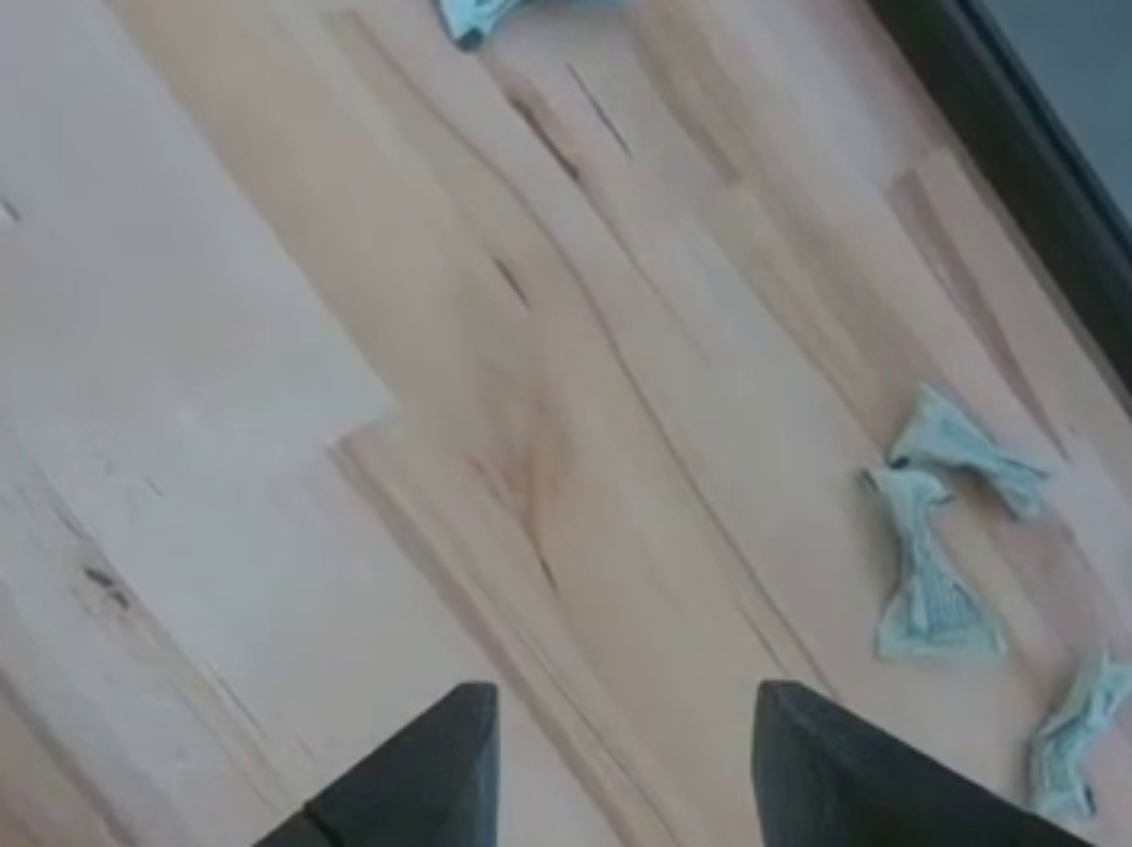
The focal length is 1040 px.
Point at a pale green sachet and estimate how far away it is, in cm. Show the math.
Position in the image: (944, 627)
Edges: (929, 472), (943, 657)
Apparent size = √((943 − 929)² + (657 − 472)²) = 186 px
Real size ≈ 5.0 cm
Depth = focal length × real size ÷ apparent size = 1040 × 5.0 ÷ 186 = 28.0 cm
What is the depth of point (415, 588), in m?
0.223
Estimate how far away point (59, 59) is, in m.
0.216
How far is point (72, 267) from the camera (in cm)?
20.7
